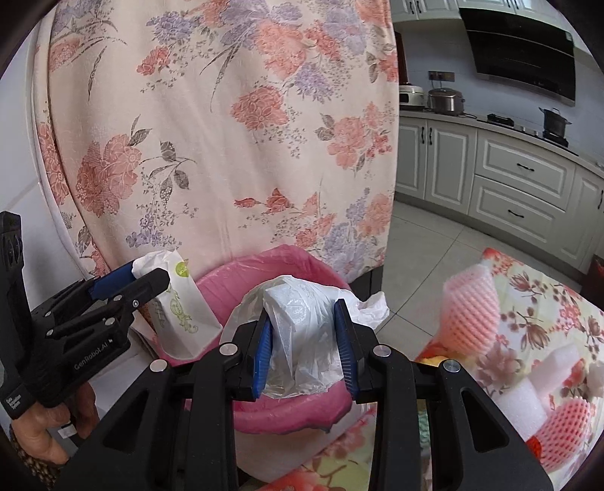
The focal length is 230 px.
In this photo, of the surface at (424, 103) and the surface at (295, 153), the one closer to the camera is the surface at (295, 153).
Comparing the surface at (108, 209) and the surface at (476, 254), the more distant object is the surface at (476, 254).
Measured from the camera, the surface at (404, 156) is 1593 mm away.
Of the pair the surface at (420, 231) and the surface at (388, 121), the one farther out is the surface at (420, 231).
